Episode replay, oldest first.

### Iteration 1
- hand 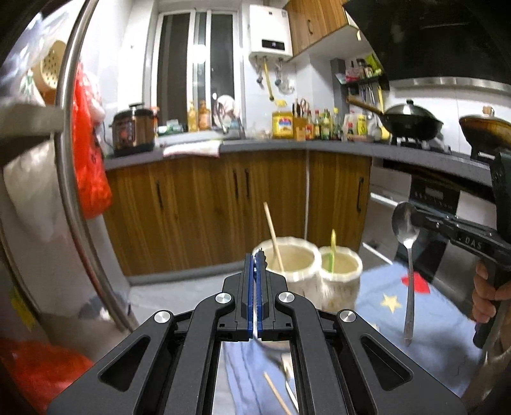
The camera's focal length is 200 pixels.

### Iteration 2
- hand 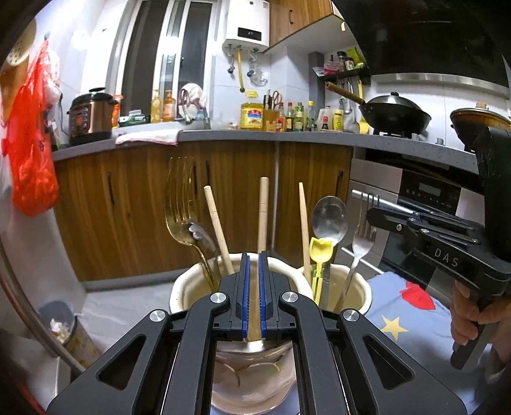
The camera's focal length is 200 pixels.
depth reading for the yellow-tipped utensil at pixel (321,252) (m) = 0.187
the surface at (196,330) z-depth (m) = 0.057

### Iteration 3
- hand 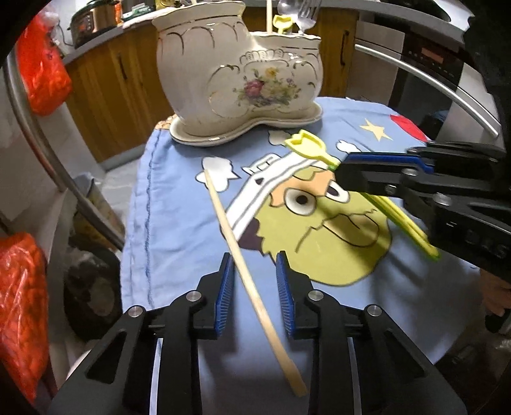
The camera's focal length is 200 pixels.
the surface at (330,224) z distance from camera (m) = 0.145
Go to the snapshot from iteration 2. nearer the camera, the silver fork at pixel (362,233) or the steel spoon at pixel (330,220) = silver fork
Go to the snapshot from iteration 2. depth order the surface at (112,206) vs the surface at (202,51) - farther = surface at (202,51)
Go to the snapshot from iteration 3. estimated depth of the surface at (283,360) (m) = 0.089
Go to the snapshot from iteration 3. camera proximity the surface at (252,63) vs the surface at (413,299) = surface at (413,299)
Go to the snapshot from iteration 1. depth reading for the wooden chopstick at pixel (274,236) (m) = 0.263
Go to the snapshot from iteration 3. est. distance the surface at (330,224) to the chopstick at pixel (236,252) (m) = 0.075
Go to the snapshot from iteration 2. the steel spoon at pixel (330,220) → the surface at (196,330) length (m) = 0.175
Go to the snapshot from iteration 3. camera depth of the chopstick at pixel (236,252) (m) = 0.132
